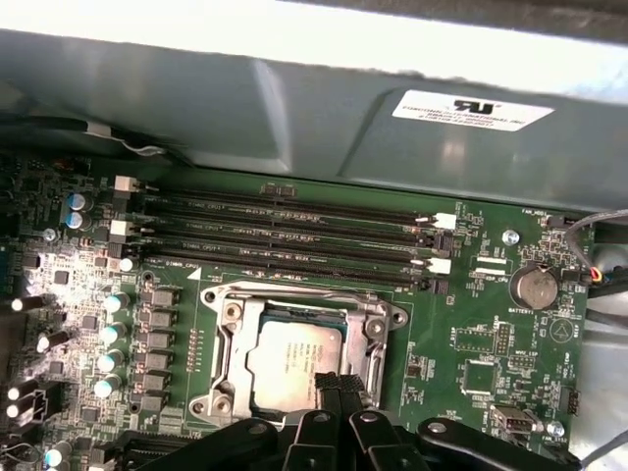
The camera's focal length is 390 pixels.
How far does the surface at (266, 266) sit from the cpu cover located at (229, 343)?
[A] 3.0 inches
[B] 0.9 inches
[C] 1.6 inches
C

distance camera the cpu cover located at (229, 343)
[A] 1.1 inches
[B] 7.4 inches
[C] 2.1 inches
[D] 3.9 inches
B

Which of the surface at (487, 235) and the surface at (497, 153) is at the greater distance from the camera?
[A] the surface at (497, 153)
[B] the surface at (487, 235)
B

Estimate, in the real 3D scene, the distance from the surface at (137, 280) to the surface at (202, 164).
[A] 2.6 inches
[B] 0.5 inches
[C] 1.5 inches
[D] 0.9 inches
A

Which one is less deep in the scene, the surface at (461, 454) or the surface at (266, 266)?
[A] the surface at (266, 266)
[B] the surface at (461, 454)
B

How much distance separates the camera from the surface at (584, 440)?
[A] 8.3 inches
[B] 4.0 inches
A

